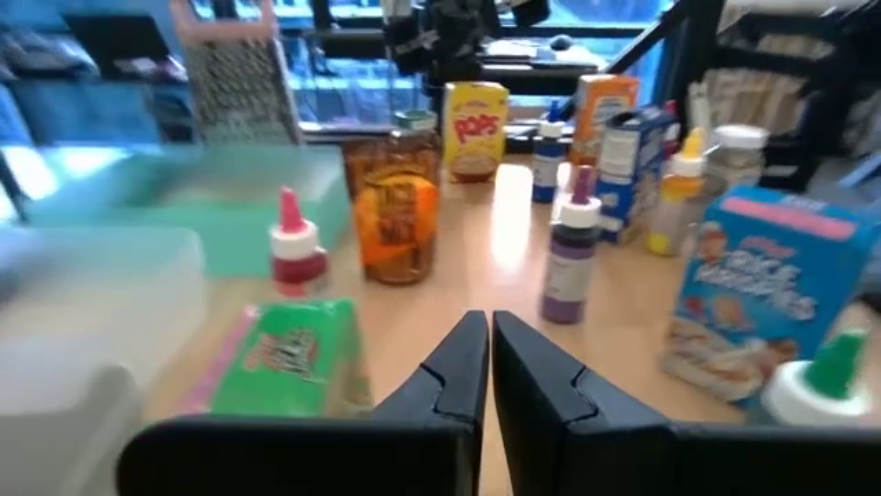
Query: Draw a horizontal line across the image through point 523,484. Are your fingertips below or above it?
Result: above
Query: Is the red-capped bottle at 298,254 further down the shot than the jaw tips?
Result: no
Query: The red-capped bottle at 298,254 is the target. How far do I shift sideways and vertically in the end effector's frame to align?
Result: 98 mm left; 36 mm down
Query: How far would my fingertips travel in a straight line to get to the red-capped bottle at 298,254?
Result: roughly 185 mm
